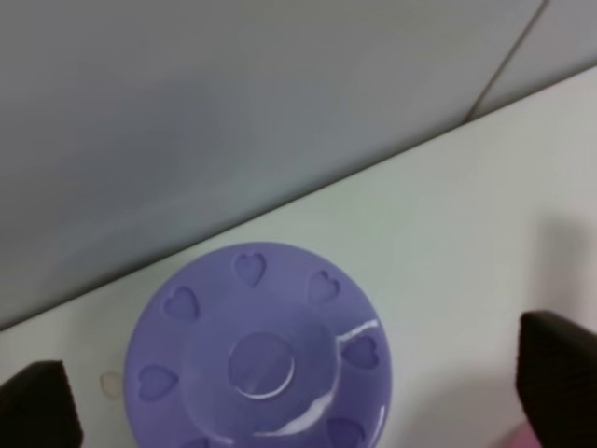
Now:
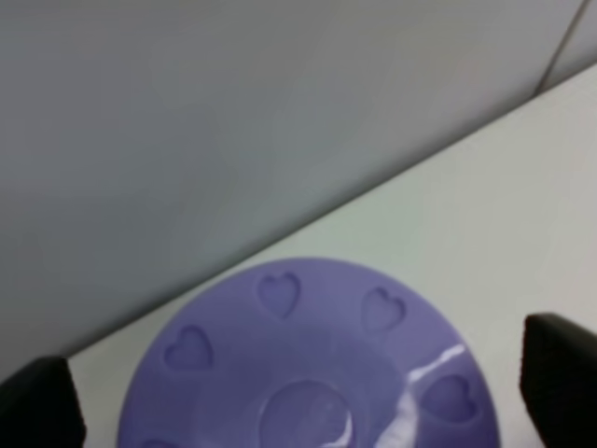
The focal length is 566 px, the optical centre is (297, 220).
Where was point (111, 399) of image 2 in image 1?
[107, 334]
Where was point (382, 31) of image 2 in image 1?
[353, 73]
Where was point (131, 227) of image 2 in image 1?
[139, 203]
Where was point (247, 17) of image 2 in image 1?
[254, 64]
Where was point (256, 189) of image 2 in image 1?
[238, 180]
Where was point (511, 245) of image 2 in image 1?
[433, 245]
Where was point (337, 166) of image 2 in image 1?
[305, 166]
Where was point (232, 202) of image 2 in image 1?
[219, 188]
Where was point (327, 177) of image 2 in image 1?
[296, 174]
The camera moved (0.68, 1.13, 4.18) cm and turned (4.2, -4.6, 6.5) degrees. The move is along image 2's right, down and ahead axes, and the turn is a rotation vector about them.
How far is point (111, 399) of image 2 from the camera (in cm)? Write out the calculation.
Same point in image 1: (107, 334)
Lens distortion: small
With the camera's turn undone = (107, 334) rotated by (-4.2, 4.6, -6.5) degrees = (169, 393)
Parallax in x = 169 − 111 = 58 px
Pixels from centre = 169 − 297 = -128 px
Depth = (focal length × move right − pixels from centre × move ahead) / parallax = (566 × 0.68 − (-128) × 4.18) / 58 = (384.88 − (-535.04)) / 58 = 919.92 / 58 = 15.9 cm
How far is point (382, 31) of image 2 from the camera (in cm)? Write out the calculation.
Same point in image 1: (353, 73)
Lens distortion: small
With the camera's turn undone = (353, 73) rotated by (-4.2, 4.6, -6.5) degrees = (383, 107)
Parallax in y = 107 − 31 = 76 px
Pixels from centre = 107 − 220 = -113 px
Depth = (focal length × move down − pixels from centre × move ahead) / parallax = (566 × 1.13 − (-113) × 4.18) / 76 = (639.58 − (-472.34)) / 76 = 1111.92 / 76 = 14.6 cm
